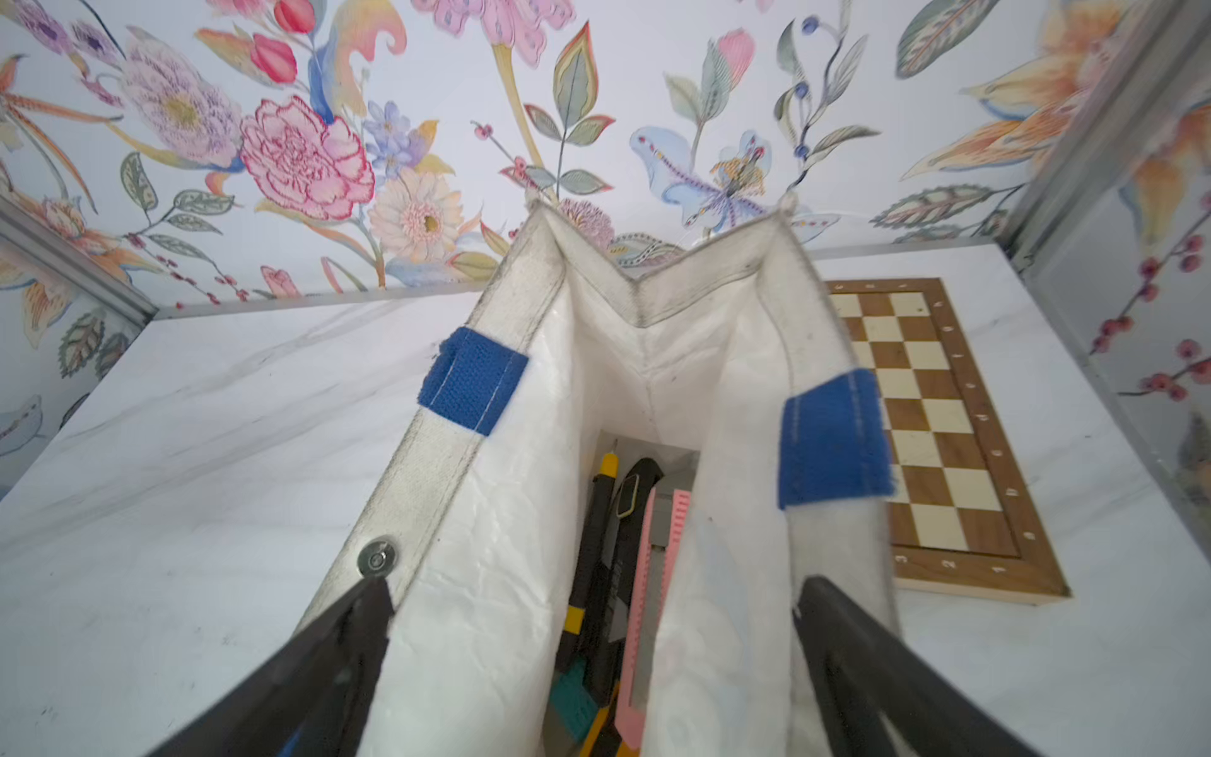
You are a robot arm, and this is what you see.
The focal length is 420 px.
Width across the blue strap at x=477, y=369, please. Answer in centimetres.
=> 3.4 cm or so.
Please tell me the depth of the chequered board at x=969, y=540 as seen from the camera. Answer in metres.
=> The camera is 0.265 m from the chequered board at x=969, y=540.
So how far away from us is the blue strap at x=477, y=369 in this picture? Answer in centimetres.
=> Close to 18.1 cm.
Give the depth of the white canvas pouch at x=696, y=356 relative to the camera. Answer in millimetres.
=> That's 218 mm.
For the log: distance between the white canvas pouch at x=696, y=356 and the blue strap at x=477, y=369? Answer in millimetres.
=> Looks like 109 mm.
